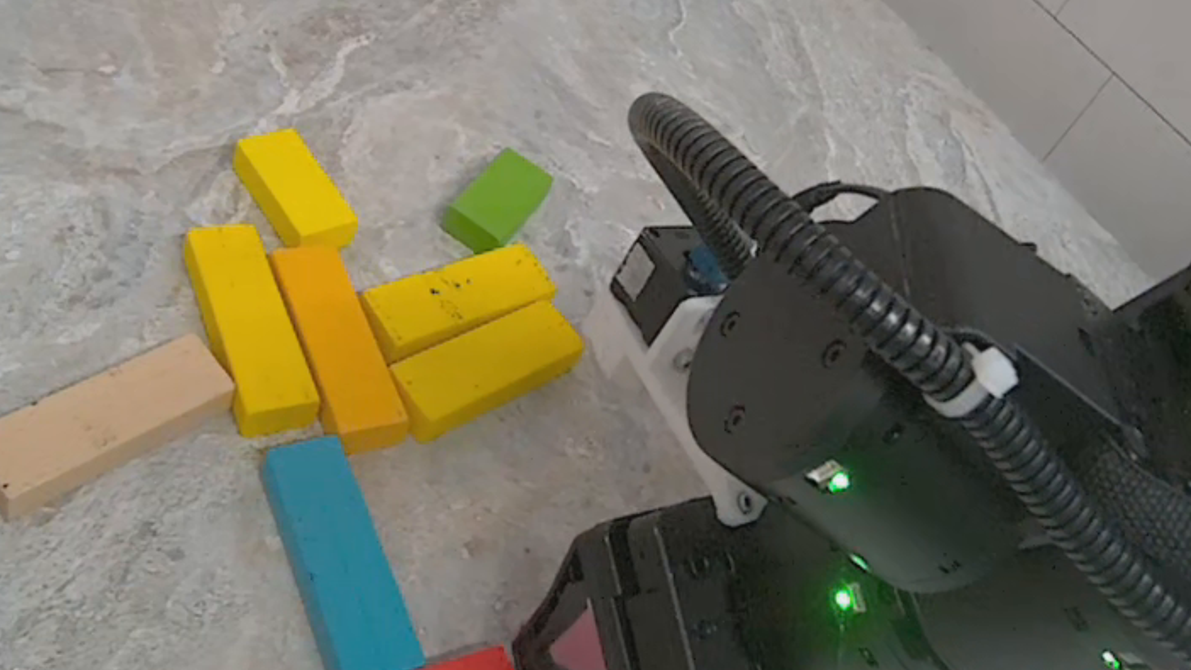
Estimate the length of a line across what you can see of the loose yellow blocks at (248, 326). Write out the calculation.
Actual size ≈ 9.1 cm
Endpoints: (215, 227), (285, 433)
Size in the image = √((285 - 215)² + (433 - 227)²) = 218 px
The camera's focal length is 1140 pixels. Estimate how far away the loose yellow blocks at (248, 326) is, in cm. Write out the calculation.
Distance from the camera = focal length · actual size / size in the image = 1140 · 9.1 / 218 = 47.6 cm
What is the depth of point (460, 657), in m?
0.392
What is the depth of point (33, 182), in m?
0.463
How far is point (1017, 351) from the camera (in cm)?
20.8
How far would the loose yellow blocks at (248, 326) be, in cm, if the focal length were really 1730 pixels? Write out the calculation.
Distance from the camera = focal length · actual size / size in the image = 1730 · 9.1 / 218 = 72.2 cm
